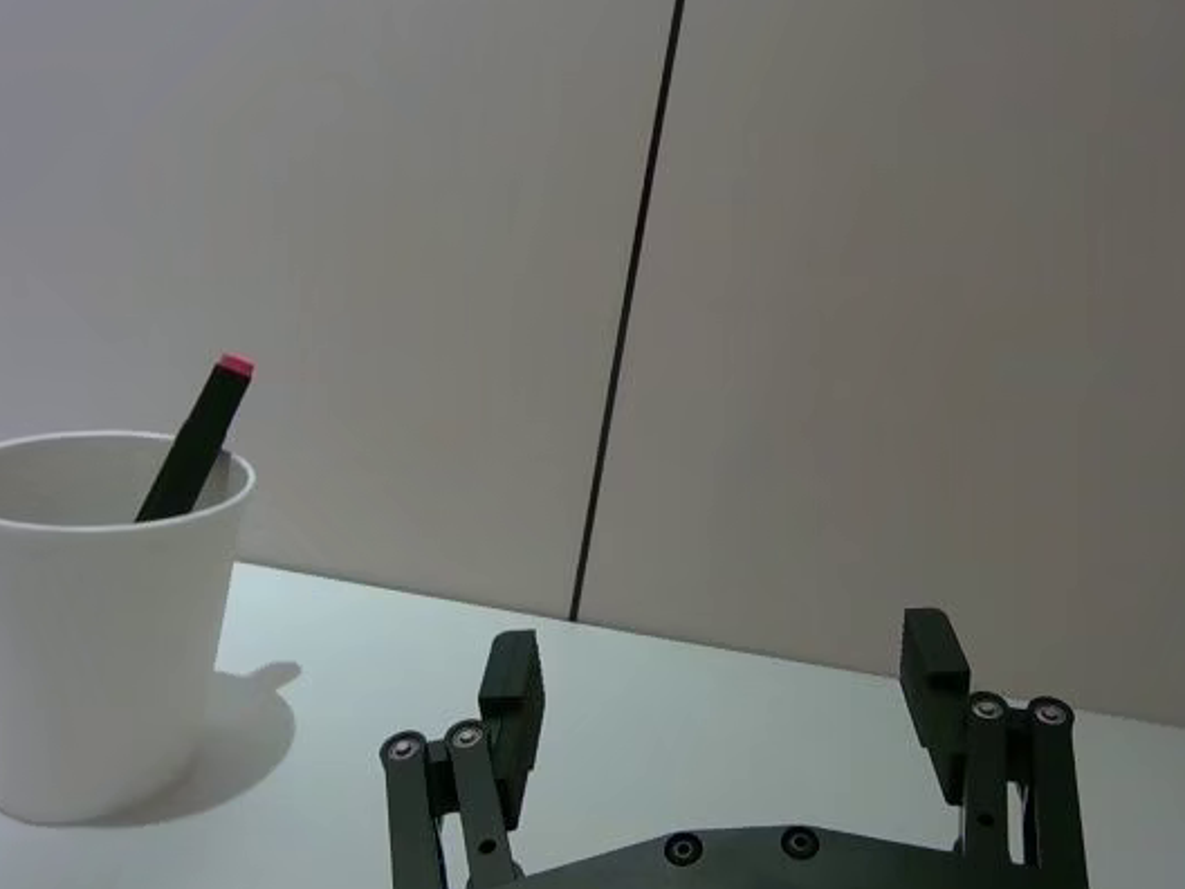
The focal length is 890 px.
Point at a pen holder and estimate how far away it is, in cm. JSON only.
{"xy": [102, 620], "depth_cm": 27.7}
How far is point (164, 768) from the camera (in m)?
0.321
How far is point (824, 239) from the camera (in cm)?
43.3
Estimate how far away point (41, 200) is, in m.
0.434
